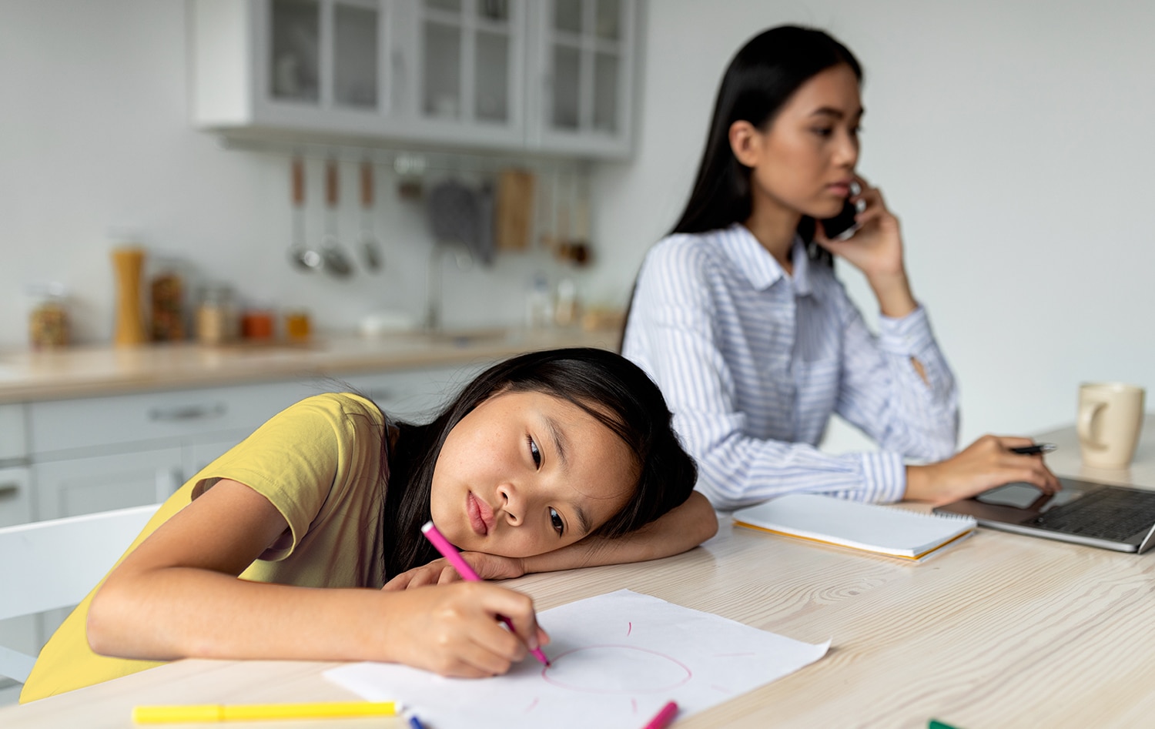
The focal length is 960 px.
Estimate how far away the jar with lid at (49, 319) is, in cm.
263.1
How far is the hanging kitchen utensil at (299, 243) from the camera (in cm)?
317.6
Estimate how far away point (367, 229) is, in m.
3.334
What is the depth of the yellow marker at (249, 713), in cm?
60.4
